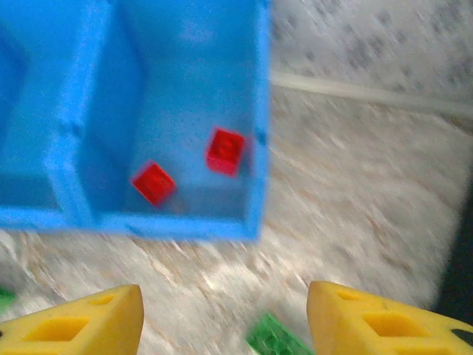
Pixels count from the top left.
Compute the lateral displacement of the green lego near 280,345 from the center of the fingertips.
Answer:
Right: 5.0 cm.
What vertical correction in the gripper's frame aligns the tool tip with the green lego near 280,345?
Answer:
Down: 17.0 cm.
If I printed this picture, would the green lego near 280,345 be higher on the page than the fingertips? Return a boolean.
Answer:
False.
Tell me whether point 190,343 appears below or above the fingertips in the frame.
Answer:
Below.
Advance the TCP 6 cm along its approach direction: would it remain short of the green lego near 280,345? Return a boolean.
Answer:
True
